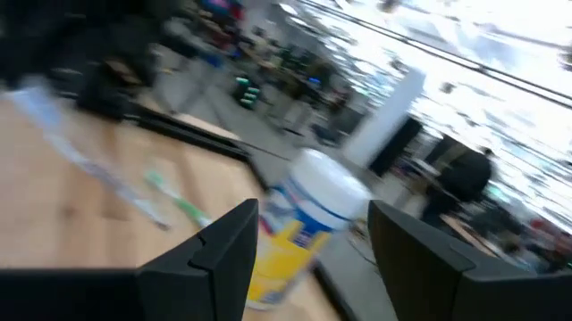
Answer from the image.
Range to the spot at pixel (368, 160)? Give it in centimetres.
Approximately 578 cm.
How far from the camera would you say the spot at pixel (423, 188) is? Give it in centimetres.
It's about 343 cm away.
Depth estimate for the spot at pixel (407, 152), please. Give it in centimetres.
Roughly 554 cm.
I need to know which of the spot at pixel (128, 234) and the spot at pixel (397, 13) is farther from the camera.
The spot at pixel (397, 13) is deeper.
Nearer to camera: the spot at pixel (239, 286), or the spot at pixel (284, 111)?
The spot at pixel (239, 286) is in front.
